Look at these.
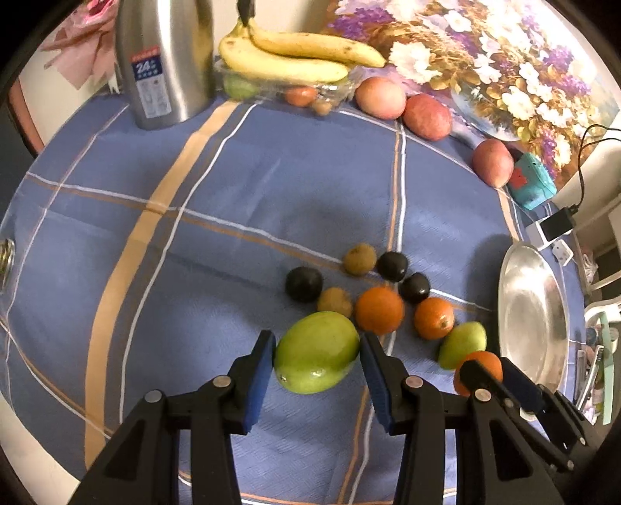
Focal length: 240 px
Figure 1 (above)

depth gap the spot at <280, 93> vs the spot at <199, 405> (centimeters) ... 17.5
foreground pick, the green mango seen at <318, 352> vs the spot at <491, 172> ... green mango seen at <318, 352>
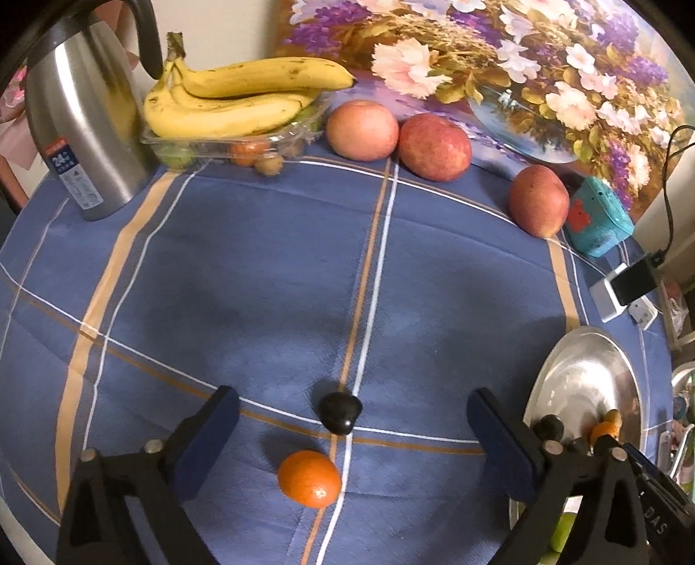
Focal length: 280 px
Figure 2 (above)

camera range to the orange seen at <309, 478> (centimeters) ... 11.2
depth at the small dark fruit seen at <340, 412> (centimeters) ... 14.1
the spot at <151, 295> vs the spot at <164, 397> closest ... spot at <164, 397>
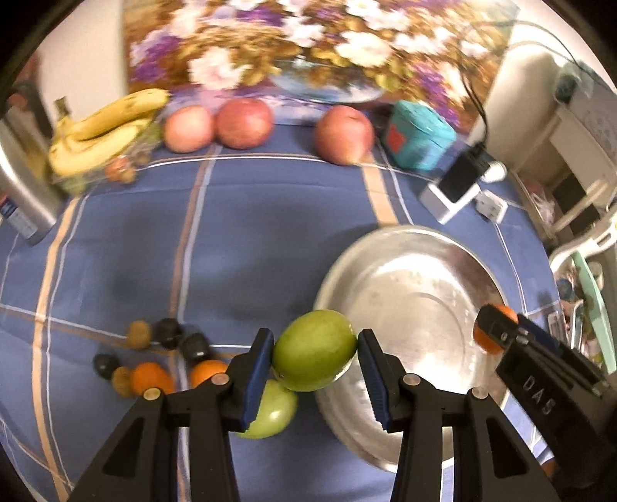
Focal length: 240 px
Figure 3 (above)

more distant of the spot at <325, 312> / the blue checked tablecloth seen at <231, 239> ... blue checked tablecloth seen at <231, 239>
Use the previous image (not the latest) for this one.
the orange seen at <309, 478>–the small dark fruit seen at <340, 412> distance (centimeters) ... 4.2
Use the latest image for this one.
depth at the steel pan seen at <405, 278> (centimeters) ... 22.8
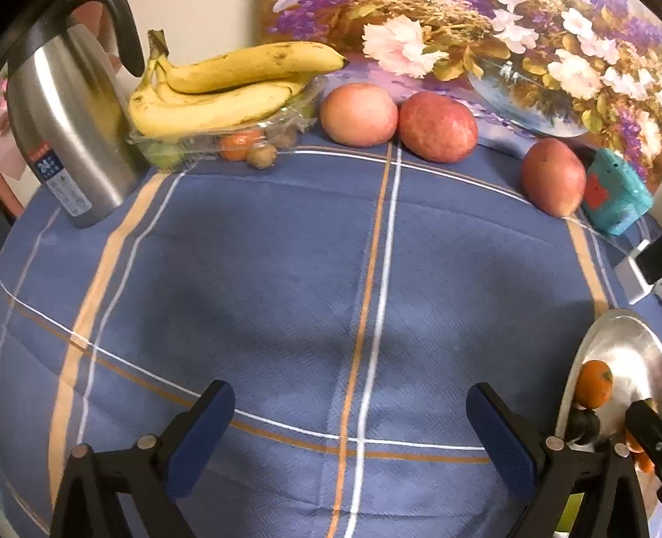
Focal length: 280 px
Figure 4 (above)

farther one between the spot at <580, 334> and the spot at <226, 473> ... spot at <580, 334>
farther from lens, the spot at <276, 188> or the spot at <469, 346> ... spot at <276, 188>
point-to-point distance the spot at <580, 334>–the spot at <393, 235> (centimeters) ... 17.3
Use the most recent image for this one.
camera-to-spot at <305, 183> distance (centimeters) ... 22.2
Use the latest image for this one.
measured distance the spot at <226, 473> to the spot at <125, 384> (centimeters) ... 9.1
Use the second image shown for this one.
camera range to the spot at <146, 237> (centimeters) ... 19.6
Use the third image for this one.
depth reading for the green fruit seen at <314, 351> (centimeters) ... 10.2
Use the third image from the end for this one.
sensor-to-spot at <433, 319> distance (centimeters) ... 19.1
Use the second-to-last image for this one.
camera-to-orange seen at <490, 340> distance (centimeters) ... 12.5
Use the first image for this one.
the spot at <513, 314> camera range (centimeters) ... 22.1
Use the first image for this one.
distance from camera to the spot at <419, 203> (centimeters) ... 23.6
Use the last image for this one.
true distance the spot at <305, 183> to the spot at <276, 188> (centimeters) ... 2.4
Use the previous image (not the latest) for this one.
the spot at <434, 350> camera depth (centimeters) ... 20.3
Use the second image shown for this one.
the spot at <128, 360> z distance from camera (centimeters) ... 14.9
